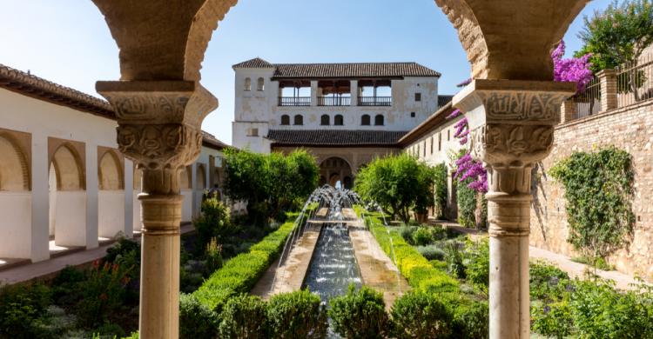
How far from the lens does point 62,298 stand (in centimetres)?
823

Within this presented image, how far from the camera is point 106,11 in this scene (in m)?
3.14

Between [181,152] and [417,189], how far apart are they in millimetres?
17648

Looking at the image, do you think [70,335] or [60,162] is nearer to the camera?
[70,335]

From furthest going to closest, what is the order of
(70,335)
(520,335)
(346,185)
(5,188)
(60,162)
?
1. (346,185)
2. (60,162)
3. (5,188)
4. (70,335)
5. (520,335)

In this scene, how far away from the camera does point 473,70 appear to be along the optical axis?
3.46 metres

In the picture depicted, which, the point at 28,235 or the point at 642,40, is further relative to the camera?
the point at 642,40

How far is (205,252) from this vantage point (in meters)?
12.4

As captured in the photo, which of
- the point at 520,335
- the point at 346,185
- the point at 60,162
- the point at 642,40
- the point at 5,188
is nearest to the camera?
the point at 520,335

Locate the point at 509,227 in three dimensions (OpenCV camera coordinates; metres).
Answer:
(1.25, 0.39, 3.17)

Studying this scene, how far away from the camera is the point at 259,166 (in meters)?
21.8

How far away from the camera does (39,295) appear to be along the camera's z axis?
6.86 m

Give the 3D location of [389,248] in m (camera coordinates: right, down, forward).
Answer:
(1.84, 2.30, 13.55)

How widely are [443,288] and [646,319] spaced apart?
3387 mm

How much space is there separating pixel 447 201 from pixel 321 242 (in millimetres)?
9982

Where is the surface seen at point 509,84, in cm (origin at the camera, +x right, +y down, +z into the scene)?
(122, -57, 310)

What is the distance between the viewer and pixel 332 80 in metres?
41.0

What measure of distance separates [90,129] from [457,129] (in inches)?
587

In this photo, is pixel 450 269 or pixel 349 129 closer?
pixel 450 269

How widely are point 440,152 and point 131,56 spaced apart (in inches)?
925

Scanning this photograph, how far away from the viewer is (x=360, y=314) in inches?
231

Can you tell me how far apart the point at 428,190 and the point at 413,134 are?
10.9m

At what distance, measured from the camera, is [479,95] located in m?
3.18
